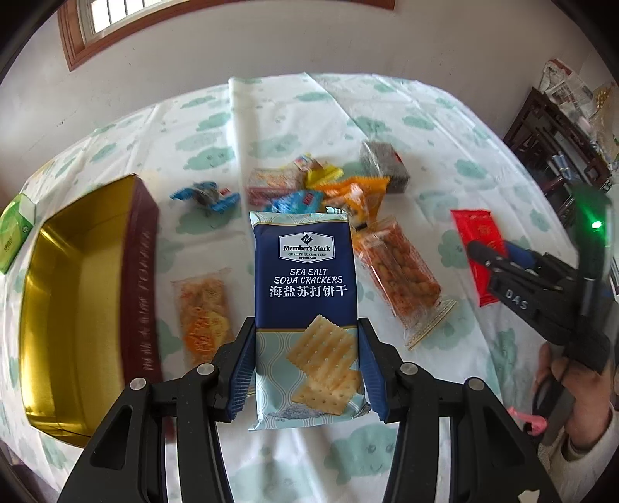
Sliding a ruler held flat across the picture from its top edge downward, which of the cracker pack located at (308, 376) or the red packet located at (476, 224) does the ruler reach first?
the red packet

Sweeping your eyes right to left across the picture, which one do you see second, the red packet located at (476, 224) or the cracker pack?
the cracker pack

Suppose a bug flipped the camera feed horizontally. Would the red packet located at (476, 224) then show up to the right or left of the cracker pack?
left

